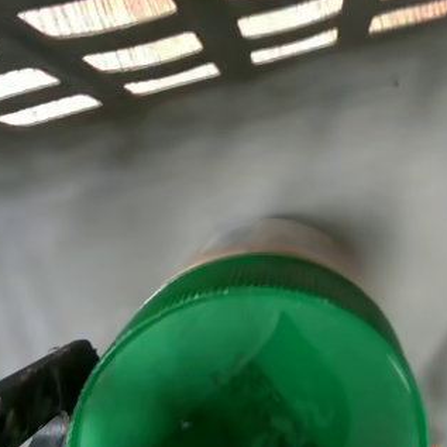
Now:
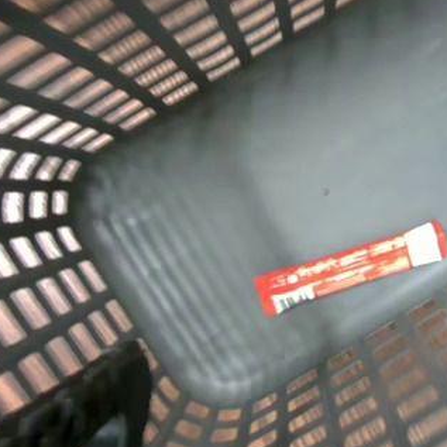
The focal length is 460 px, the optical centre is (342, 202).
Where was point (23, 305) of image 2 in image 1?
out of view
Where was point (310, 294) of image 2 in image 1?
out of view
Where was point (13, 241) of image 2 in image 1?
out of view
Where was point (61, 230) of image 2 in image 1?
out of view
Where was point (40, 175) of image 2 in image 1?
out of view
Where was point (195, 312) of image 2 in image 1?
out of view
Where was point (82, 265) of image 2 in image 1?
out of view
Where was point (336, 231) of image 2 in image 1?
out of view
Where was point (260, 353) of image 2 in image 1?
out of view
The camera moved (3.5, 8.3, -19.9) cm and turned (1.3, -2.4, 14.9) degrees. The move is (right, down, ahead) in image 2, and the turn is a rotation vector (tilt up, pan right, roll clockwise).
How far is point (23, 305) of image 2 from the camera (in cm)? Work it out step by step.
Match in image 1: out of view, so can't triangulate
Depth by eye ≈ 25.9 cm
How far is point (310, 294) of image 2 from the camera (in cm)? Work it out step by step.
Match in image 1: out of view, so can't triangulate
Depth by eye ≈ 37.0 cm
